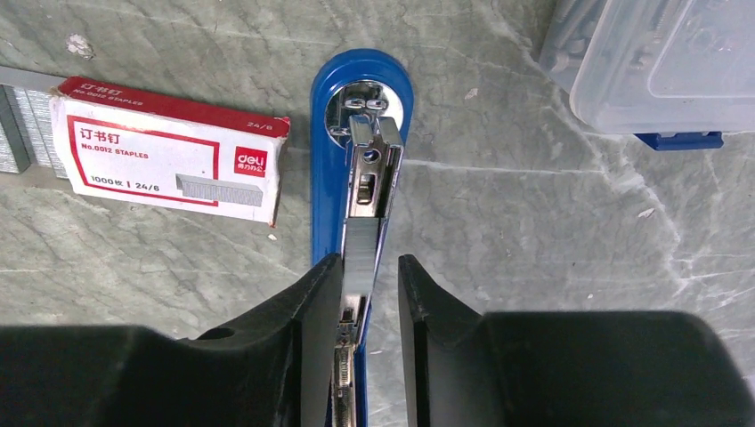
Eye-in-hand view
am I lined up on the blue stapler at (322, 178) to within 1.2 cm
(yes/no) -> no
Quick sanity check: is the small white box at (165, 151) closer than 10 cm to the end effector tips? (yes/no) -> yes
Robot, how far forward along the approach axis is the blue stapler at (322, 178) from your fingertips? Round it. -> 0.03 m
